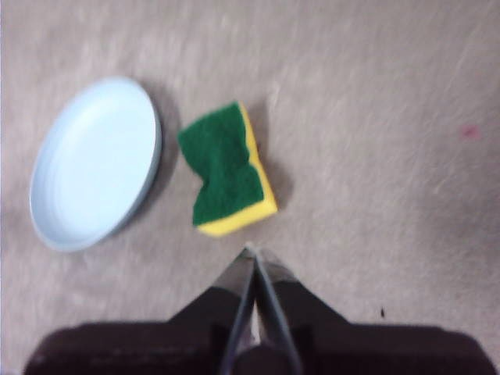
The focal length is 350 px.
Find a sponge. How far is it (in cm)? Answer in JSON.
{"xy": [235, 198], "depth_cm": 26.9}
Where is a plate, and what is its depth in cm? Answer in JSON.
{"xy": [96, 166], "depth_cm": 41.3}
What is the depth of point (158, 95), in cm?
40.3
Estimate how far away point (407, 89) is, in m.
0.266
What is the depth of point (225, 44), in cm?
37.5
